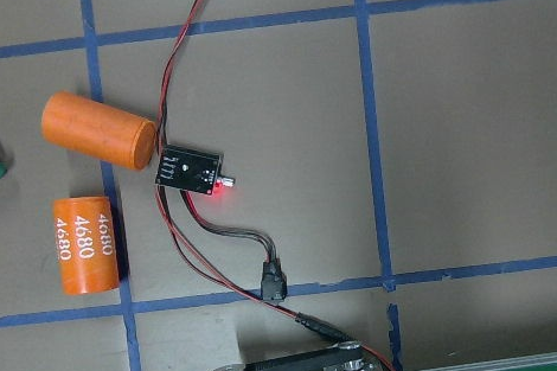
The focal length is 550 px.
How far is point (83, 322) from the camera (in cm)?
50.4
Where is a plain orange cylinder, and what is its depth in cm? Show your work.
Pixel: (89, 127)
Endpoints: (90, 154), (106, 106)
Apparent span = √((106 - 90)² + (154 - 106)²) = 51 px
True span ≈ 4.2 cm
Distance = focal length · true span / apparent span = 550 · 4.2 / 51 = 45.3 cm
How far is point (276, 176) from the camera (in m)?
0.492
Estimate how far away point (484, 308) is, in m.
0.503
